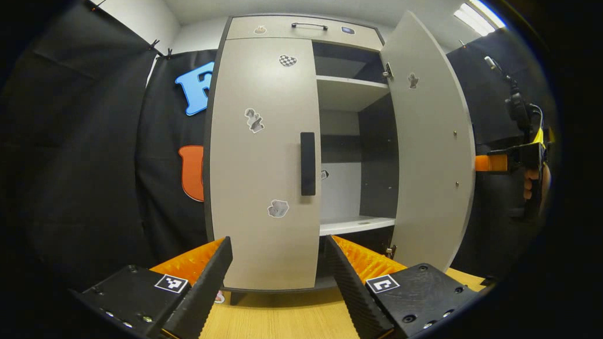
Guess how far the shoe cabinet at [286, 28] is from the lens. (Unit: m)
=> Estimated at 0.403 m.
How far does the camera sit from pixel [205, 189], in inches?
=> It's roughly 14.5 in from the lens.
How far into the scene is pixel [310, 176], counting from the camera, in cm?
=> Its depth is about 37.8 cm.
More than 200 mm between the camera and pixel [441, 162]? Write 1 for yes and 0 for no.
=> 1
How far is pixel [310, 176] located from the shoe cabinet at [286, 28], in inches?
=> Best guess: 19.5 in.
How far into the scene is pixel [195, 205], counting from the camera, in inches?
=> I'd estimate 29.7 in.
